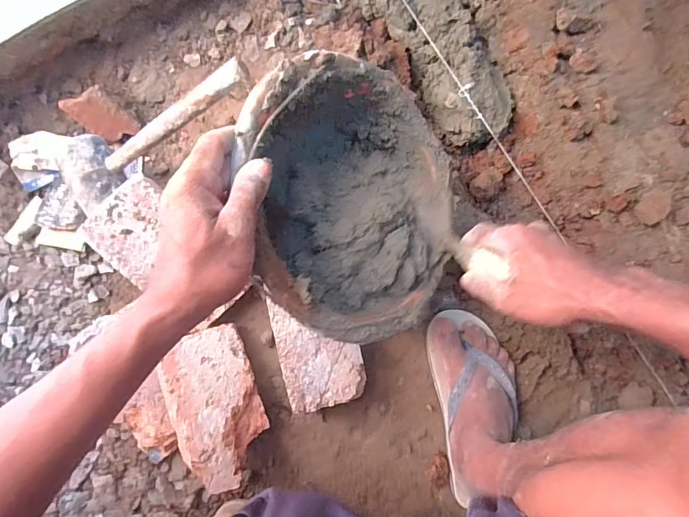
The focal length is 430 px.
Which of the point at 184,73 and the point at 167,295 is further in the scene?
the point at 184,73

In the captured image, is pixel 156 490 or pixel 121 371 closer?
pixel 121 371

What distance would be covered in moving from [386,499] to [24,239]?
62.3 cm

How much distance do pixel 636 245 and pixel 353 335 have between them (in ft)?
1.746

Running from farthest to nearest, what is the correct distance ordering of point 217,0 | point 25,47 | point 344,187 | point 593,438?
point 217,0 > point 25,47 > point 344,187 > point 593,438

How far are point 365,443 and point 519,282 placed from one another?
0.362 meters

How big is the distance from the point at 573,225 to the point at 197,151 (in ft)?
1.967

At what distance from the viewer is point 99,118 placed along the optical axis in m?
0.576

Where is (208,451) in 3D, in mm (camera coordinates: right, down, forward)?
(-156, 221, 497)

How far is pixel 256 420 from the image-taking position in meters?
0.546

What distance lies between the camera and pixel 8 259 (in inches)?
23.94

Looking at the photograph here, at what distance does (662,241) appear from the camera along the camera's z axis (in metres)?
0.656

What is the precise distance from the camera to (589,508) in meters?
0.240

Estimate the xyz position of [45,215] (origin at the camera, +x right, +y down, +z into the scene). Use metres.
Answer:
(-0.409, -0.059, 0.595)

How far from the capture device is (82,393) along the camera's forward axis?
0.825ft

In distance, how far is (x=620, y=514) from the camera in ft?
0.724

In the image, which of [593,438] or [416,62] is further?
[416,62]

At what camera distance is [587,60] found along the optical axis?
638 millimetres

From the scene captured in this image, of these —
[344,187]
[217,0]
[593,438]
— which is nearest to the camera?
[593,438]

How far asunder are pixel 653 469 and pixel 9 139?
0.780 m

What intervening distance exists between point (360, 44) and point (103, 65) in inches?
14.10

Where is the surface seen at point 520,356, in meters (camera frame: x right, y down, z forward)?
(0.246, 0.137, 0.607)

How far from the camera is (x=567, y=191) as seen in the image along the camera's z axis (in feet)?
2.186
